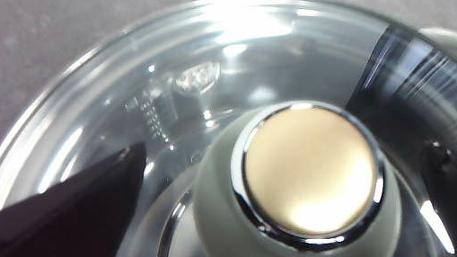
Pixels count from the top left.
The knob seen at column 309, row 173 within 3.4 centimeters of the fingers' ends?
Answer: yep
